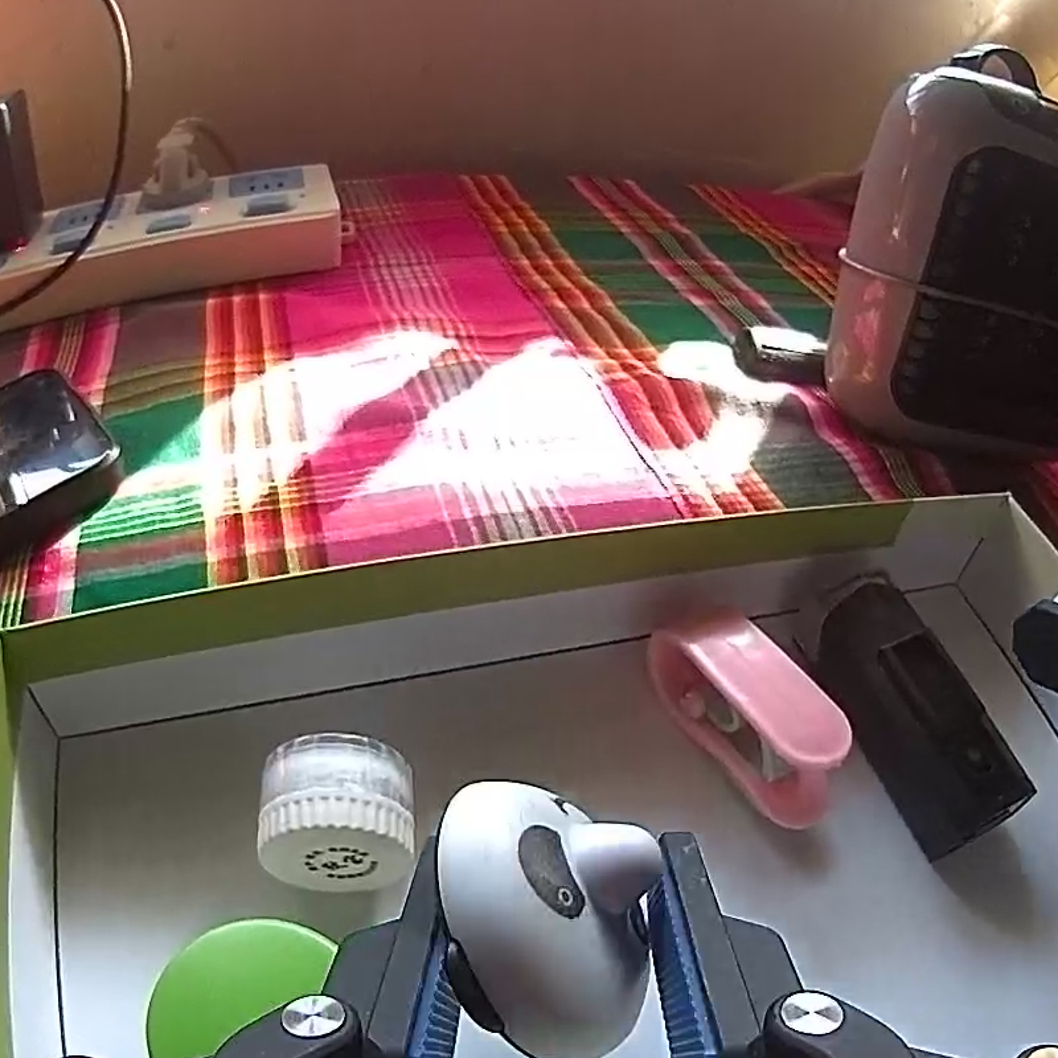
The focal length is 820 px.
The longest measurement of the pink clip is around 4.6 cm.
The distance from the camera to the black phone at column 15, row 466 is 19.0 cm.
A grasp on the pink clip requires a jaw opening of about 2.6 cm.
